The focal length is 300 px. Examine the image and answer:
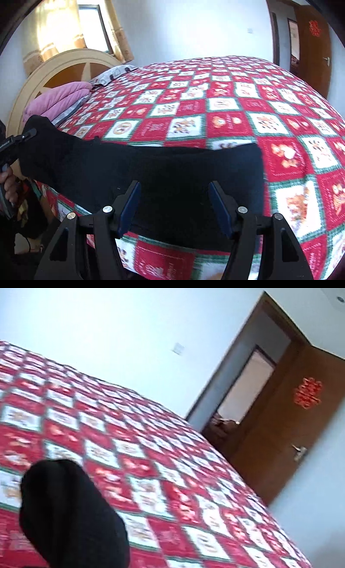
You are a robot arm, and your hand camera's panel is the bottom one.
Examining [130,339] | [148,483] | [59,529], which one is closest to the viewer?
[59,529]

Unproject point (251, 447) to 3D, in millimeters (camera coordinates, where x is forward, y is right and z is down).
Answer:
(3228, 871, 175)

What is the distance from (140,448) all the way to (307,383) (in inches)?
106.47

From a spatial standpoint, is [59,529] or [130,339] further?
[130,339]

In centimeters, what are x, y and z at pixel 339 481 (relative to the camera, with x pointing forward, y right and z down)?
(244.3, 155.3, 36.3)

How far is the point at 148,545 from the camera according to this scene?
43.3cm

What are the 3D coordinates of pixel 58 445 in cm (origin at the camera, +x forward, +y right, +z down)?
(55.1, -21.7, 3.0)

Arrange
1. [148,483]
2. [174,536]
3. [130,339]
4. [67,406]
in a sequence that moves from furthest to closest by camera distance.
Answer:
[130,339] → [67,406] → [148,483] → [174,536]

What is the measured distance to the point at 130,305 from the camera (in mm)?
2342

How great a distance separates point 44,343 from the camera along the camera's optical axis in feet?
7.133

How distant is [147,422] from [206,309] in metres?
1.811

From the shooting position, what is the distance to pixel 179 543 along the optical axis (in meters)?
0.498

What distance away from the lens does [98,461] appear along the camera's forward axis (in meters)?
0.614

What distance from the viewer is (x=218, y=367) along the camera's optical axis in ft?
9.591

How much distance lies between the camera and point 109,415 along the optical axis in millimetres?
971

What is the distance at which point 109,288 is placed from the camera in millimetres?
2218

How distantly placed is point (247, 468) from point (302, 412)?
846mm

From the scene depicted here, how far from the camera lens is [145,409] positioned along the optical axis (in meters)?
1.496

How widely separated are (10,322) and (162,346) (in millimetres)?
1266

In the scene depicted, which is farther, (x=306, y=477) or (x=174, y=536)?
(x=306, y=477)

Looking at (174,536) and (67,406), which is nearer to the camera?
(174,536)

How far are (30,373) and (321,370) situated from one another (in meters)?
2.898

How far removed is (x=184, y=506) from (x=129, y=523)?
211mm
